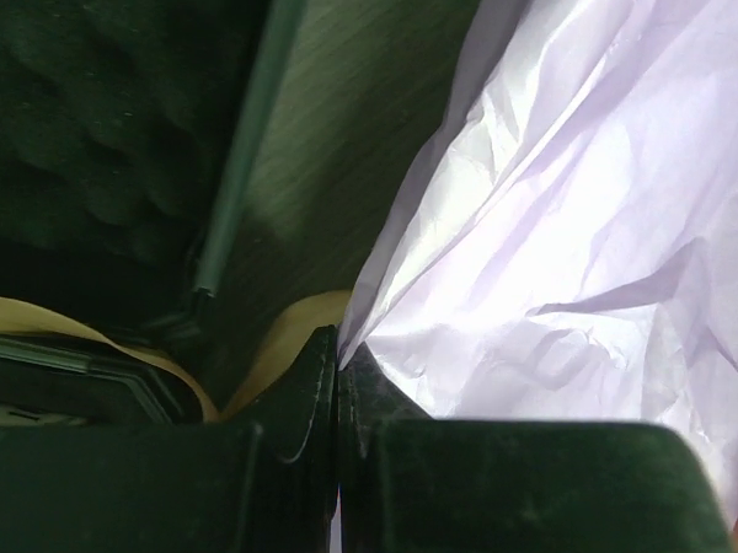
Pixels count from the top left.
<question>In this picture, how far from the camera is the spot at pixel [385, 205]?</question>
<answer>20.5cm</answer>
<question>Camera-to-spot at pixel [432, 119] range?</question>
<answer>20.7cm</answer>
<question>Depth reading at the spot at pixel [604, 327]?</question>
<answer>19.7cm</answer>
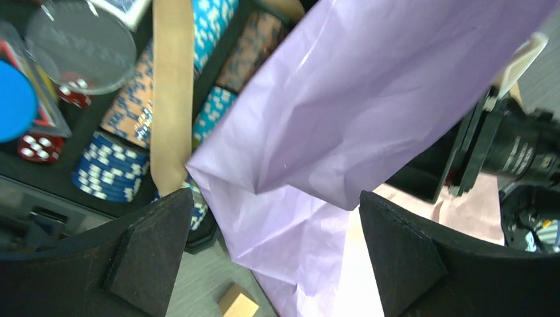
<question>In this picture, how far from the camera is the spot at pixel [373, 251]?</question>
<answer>12.7cm</answer>
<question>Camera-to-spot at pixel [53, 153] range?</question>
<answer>18.0cm</answer>
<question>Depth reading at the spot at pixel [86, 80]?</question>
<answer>18.0cm</answer>
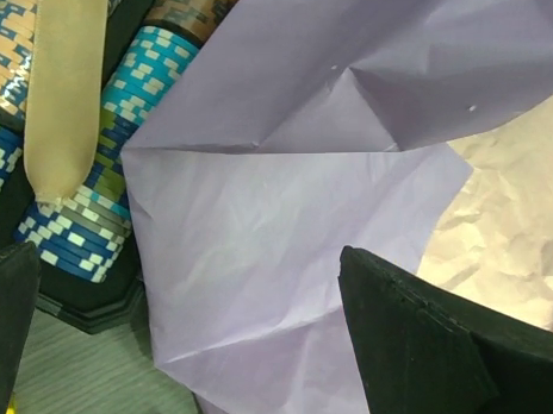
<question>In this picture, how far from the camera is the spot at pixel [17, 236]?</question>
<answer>17.9cm</answer>
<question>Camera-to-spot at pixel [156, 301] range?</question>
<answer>21.0cm</answer>
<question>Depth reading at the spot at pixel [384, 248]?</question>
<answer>28.9cm</answer>
